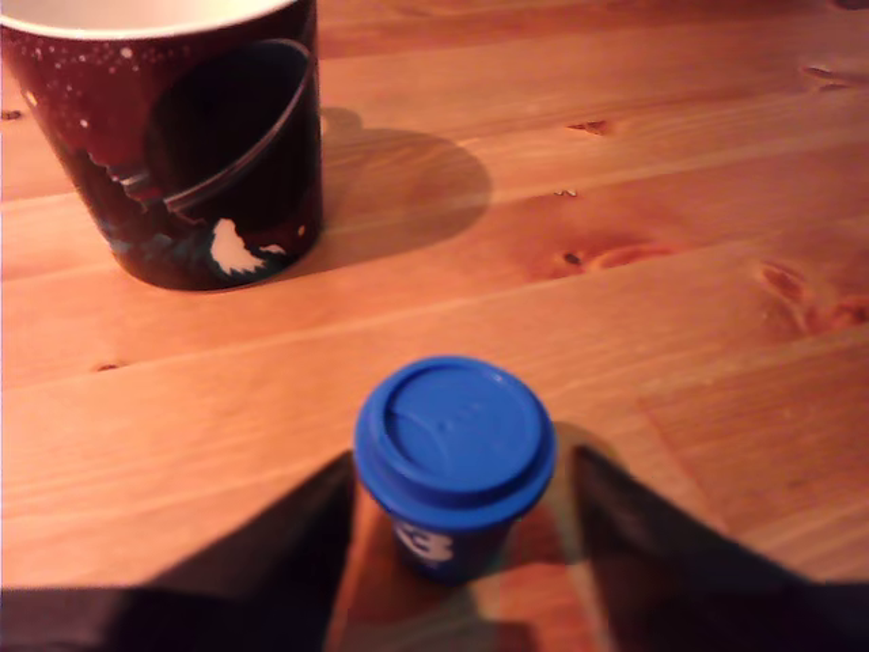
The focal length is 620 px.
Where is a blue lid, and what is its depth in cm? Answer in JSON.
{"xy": [454, 438], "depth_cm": 10.6}
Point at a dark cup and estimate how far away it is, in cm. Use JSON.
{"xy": [177, 109], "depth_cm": 14.6}
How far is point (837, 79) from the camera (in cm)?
31.8
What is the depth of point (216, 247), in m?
0.180
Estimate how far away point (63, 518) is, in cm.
13.8
